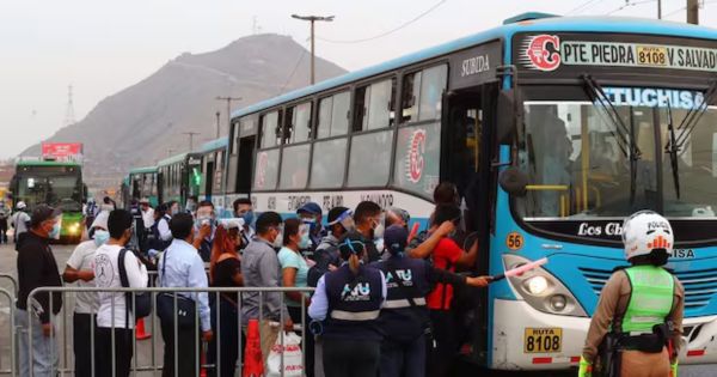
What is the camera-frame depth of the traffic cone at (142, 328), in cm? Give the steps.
Opposite edges: (142, 318), (142, 340)
Physical span across the view ~ 25.2 cm
Span in the image = 340 - 318 = 22 px
Focal length ~ 970 px
Distance = focal length * physical span / span in the image = 970 * 25.2 / 22 = 1111.1 cm
